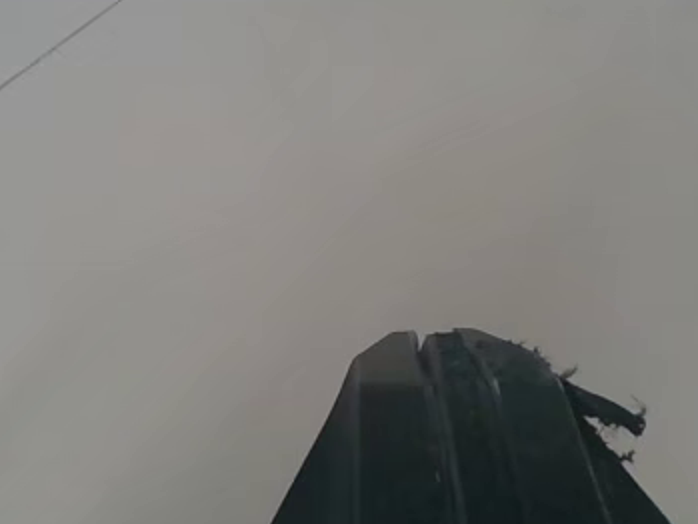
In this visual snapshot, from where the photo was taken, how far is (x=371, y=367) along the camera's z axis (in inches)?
3.02

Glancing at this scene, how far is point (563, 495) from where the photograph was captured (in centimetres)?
6.2

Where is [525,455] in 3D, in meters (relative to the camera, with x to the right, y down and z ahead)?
(0.015, 0.016, 0.065)

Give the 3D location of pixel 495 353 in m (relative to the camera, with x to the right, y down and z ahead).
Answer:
(0.014, 0.009, 0.076)

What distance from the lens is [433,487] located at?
0.063m

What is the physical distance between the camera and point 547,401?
0.070m

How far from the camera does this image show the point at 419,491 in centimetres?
6.3

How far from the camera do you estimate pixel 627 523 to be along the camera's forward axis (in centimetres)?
6.2

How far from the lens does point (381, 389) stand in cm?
7.2

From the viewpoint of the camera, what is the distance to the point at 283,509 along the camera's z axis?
0.070 meters

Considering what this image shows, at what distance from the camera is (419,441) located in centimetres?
6.6
